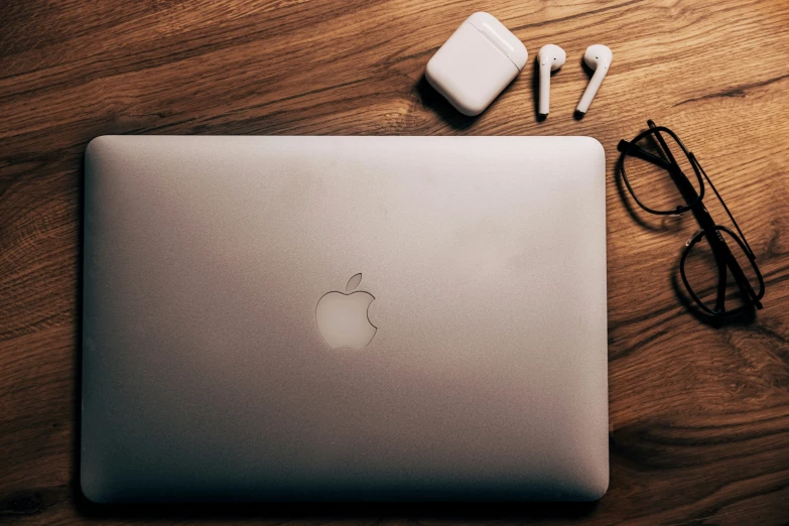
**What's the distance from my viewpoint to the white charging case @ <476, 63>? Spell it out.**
Forty-five centimetres.

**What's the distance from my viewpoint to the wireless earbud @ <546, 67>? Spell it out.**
Forty-six centimetres.

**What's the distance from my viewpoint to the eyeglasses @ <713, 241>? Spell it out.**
Forty-seven centimetres.

